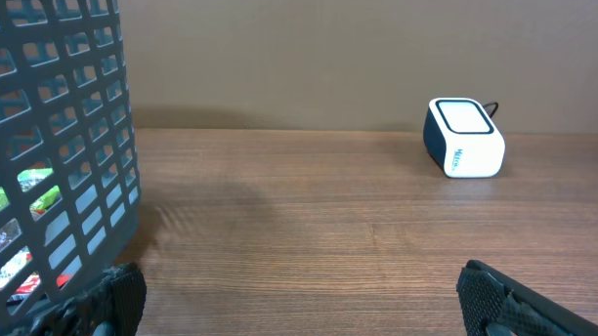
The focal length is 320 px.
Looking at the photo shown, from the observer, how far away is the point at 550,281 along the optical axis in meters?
0.306

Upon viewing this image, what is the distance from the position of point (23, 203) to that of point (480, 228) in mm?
421

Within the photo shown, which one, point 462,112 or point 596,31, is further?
point 596,31

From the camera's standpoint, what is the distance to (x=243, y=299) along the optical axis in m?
0.288

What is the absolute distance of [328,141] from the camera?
0.574 metres

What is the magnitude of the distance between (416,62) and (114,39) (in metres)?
0.470

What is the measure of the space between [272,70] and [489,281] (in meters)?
0.537

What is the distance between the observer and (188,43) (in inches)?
21.52

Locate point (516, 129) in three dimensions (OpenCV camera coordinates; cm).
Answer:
(43.1, -7.6, 61.6)

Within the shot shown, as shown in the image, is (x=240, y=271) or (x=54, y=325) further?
(x=240, y=271)

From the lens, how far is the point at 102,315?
0.077m

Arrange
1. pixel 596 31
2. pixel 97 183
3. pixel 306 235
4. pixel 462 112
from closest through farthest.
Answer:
1. pixel 97 183
2. pixel 306 235
3. pixel 462 112
4. pixel 596 31

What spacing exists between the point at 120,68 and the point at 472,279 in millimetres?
308

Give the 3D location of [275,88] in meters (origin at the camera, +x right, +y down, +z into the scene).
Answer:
(-0.044, -0.147, 0.585)

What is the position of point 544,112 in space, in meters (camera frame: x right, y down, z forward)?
(0.474, -0.106, 0.597)

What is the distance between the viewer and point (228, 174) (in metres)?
0.474

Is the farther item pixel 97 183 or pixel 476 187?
pixel 476 187

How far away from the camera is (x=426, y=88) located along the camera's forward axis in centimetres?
57.9

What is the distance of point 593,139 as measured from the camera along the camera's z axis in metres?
0.597

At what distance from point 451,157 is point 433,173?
0.042 m

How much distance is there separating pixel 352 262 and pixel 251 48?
401 mm

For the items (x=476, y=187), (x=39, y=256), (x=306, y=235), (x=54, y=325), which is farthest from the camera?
(x=476, y=187)

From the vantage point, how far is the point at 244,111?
2.000 ft
